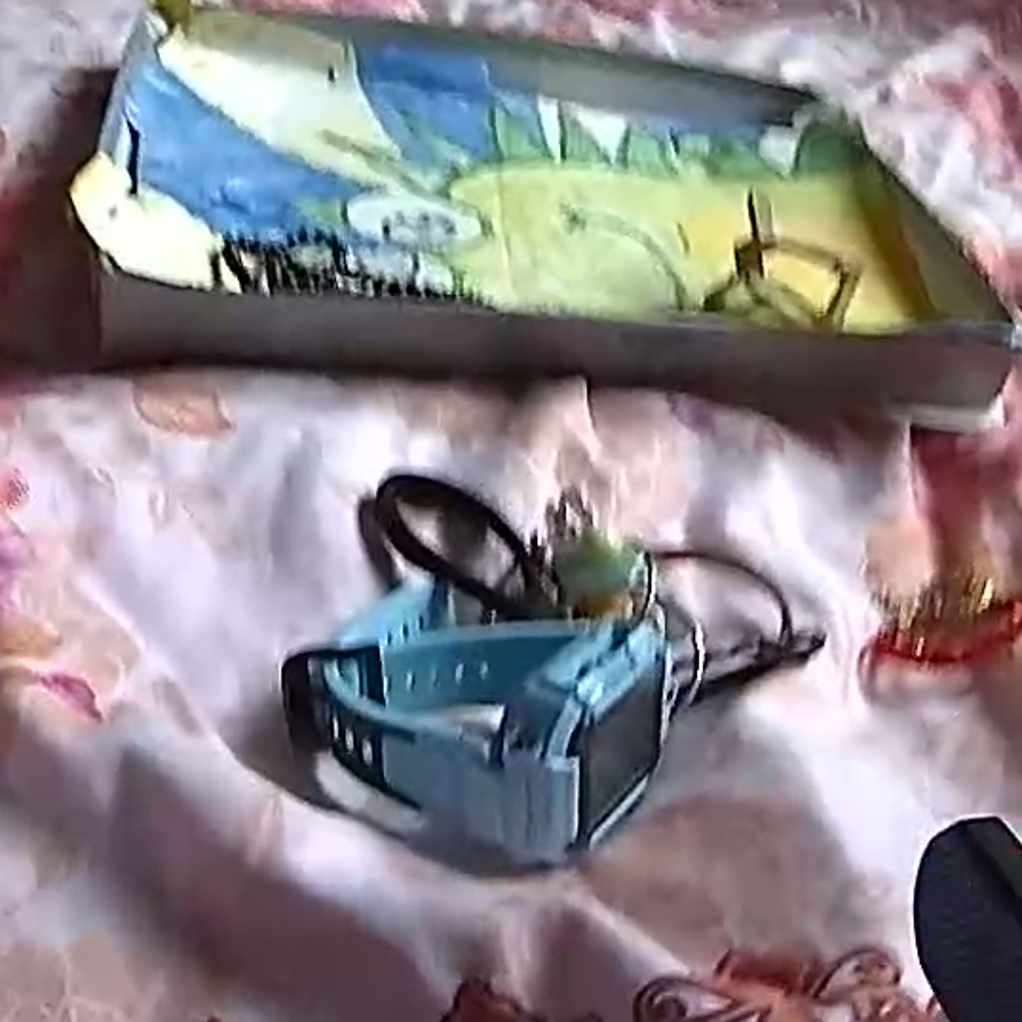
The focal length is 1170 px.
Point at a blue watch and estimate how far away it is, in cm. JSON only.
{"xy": [508, 813], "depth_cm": 21.8}
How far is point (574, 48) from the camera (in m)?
0.567
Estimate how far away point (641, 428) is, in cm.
37.6
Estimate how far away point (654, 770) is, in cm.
24.6
